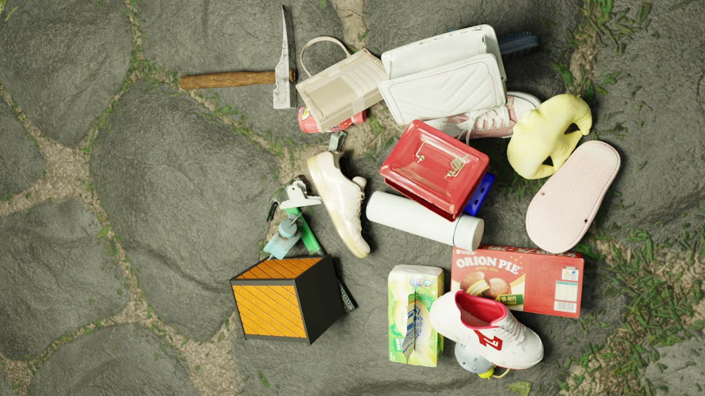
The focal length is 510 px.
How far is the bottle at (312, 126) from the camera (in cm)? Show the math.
Opposite edges: (297, 115), (365, 120)
True size across the line of sight ≈ 14.2 cm
Size in the image = √((365 − 297)² + (120 − 115)²) = 68 px
Depth = focal length × true size ÷ size in the image = 510 × 14.2 ÷ 68 = 106.5 cm
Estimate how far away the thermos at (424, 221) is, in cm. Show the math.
Opposite edges: (367, 204), (481, 237)
True size across the line of sight ≈ 23.6 cm
Size in the image = √((481 − 367)² + (237 − 204)²) = 119 px
Depth = focal length × true size ÷ size in the image = 510 × 23.6 ÷ 119 = 101.1 cm
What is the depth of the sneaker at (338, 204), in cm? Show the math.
Opposite edges: (319, 153), (369, 252)
True size across the line of sight ≈ 23.5 cm
Size in the image = √((369 − 319)² + (252 − 153)²) = 111 px
Depth = focal length × true size ÷ size in the image = 510 × 23.5 ÷ 111 = 108.0 cm
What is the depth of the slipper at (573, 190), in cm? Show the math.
Opposite edges: (608, 143), (539, 247)
True size across the line of sight ≈ 22.8 cm
Size in the image = √((608 − 539)² + (247 − 143)²) = 125 px
Depth = focal length × true size ÷ size in the image = 510 × 22.8 ÷ 125 = 93.0 cm
